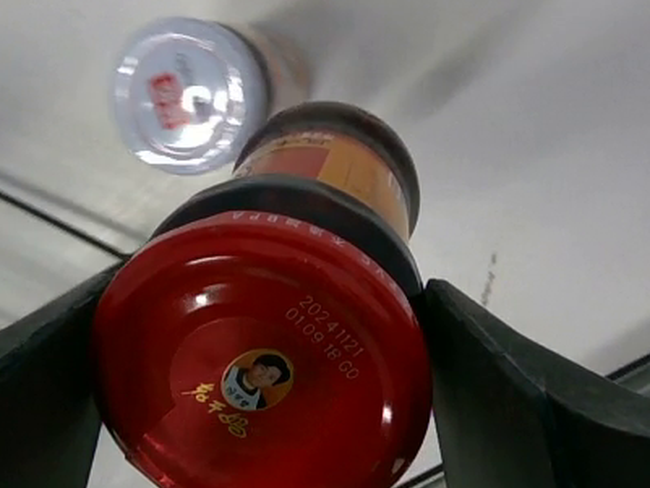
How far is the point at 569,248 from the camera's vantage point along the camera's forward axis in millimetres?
327

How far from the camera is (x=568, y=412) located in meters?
0.075

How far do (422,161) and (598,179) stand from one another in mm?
85

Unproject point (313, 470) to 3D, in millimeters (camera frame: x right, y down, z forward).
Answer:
(-2, 42, 121)

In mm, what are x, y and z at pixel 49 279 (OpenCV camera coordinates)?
(-173, 22, 391)

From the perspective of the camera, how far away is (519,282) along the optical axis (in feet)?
1.104

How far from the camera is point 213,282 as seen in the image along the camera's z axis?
0.111 meters

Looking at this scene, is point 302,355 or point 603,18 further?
point 603,18

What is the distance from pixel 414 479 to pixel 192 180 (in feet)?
0.709

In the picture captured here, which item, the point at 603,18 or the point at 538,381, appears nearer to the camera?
the point at 538,381

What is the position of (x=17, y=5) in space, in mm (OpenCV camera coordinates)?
(-175, -135, 346)

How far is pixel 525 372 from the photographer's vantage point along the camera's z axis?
91 mm

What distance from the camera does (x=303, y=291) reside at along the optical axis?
0.109 metres

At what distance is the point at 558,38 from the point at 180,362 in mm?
257

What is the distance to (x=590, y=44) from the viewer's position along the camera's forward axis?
299 mm

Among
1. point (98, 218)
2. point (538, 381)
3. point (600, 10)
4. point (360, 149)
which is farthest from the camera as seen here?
point (98, 218)

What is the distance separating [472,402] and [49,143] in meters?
0.330

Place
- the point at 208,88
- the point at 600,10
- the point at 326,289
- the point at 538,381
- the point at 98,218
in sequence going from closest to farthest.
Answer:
1. the point at 538,381
2. the point at 326,289
3. the point at 208,88
4. the point at 600,10
5. the point at 98,218

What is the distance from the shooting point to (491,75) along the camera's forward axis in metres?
0.310

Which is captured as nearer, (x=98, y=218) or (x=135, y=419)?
(x=135, y=419)

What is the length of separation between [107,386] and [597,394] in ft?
0.280

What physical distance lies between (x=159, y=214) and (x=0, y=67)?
0.128 meters

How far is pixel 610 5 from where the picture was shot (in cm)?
29.3
